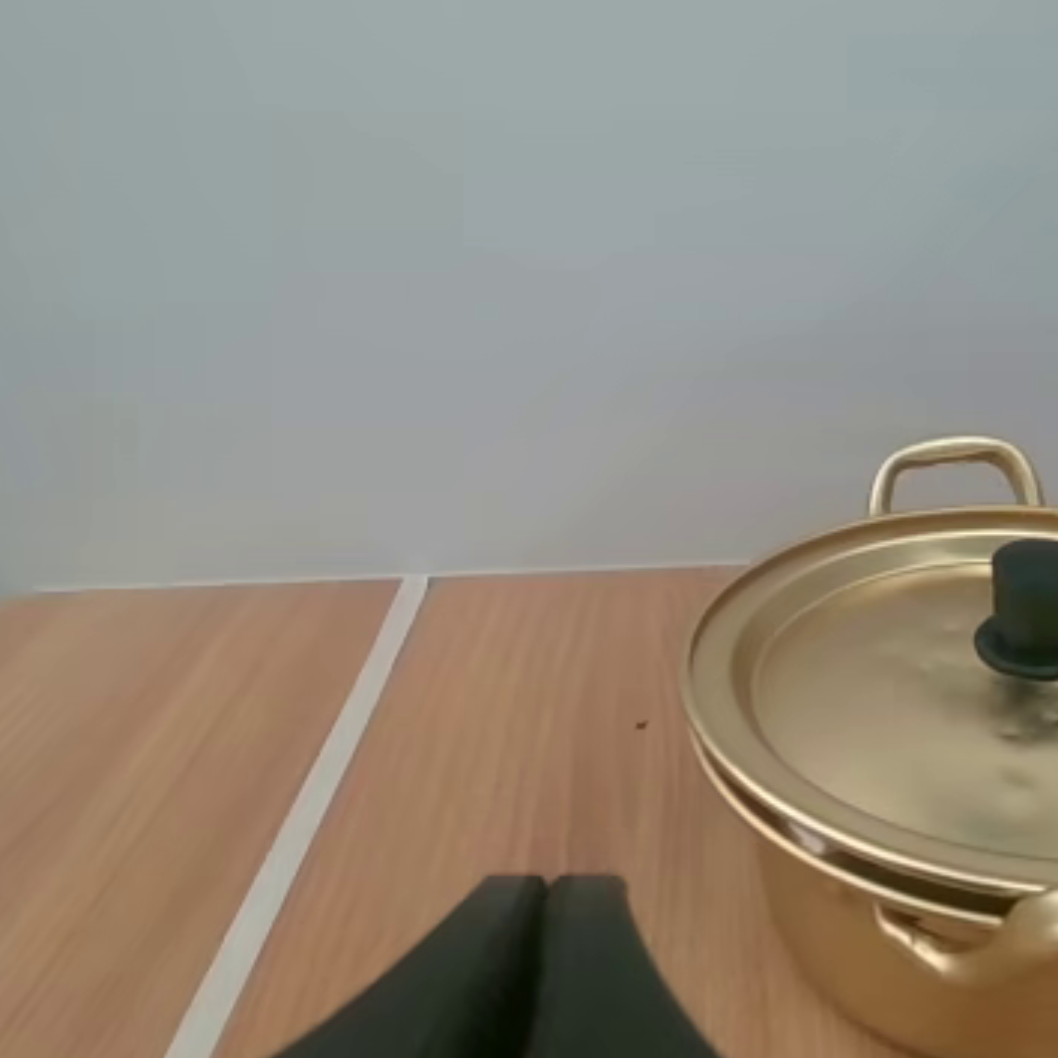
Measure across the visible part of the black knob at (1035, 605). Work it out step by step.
Real size ≈ 3.3 cm
Edge pixels: (1035, 539), (1035, 679)
Apparent size = 679 - 539 = 140 px
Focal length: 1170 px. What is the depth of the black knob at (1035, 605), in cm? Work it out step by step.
Distance = focal length × real size / apparent size = 1170 × 3.3 / 140 = 27.6 cm
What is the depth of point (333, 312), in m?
0.449
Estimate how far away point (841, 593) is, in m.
0.330
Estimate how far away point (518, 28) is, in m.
0.392
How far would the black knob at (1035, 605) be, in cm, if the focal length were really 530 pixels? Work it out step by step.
Distance = focal length × real size / apparent size = 530 × 3.3 / 140 = 12.5 cm
